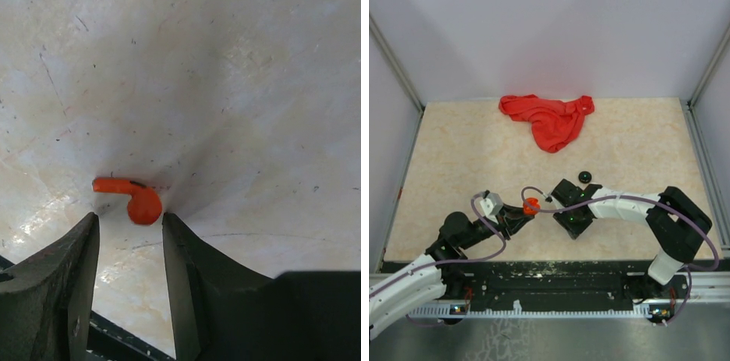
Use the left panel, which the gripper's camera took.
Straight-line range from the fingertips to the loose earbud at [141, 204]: 1.4 centimetres.
